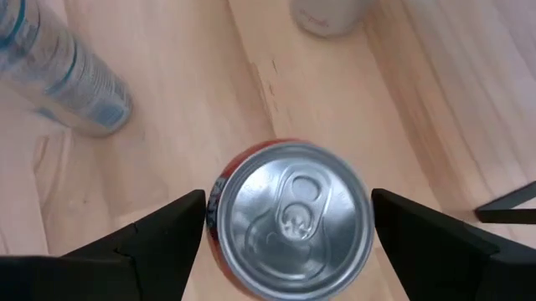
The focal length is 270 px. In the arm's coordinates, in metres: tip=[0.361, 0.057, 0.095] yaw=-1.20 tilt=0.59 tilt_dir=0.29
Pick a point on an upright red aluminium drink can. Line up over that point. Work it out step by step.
Upright red aluminium drink can: at (291, 219)
Going straight down, the gripper lands at: (292, 197)
Offset right in the image ≈ -0.003 m
Offset up in the image ≈ -0.008 m
Image right, in the arm's axes = (cos(yaw), sin(yaw)) = (cos(-1.20), sin(-1.20)) = (0.362, -0.932)
Image up, in the arm's axes = (-sin(yaw), cos(yaw)) = (0.932, 0.362)
Move = offset right × image right + offset up × image up = -0.003 × (0.362, -0.932) + (-0.008) × (0.932, 0.362) = (-0.009, 0.000) m
Goal = tip + move = (0.361, 0.057) + (-0.009, 0.000) = (0.352, 0.057) m
Distance to move = √((-0.009)² + 0.000²) = 0.009 m
Lined up before moving (within 0.02 m)? 0.009 < 0.02, so yes
